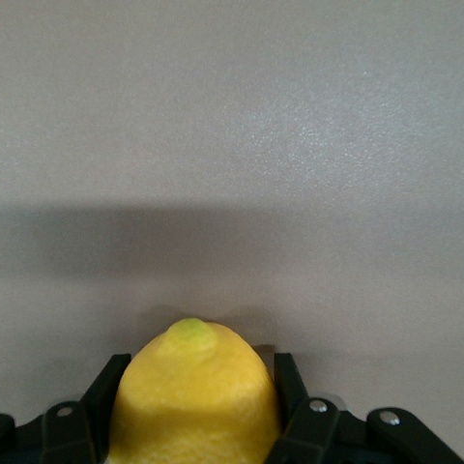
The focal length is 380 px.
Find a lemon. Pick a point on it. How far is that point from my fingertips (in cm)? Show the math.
Where the fingertips would meet: pixel (202, 369), depth ~ 16.4 cm
Lemon: pixel (197, 400), depth ~ 11.6 cm
Forward = object depth - fingertip depth = 11.6 - 16.4 = -4.8 cm
Right of the fingertips ~ 0.2 cm
Down from the fingertips ~ -0.8 cm
Total distance = sqrt(forward**2 + right**2 + down**2) = sqrt((-4.8)**2 + 0.2**2 + (-0.8)**2) = 4.9 cm
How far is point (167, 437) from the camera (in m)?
0.11
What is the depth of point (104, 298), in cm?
16.1
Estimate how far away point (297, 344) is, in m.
0.16
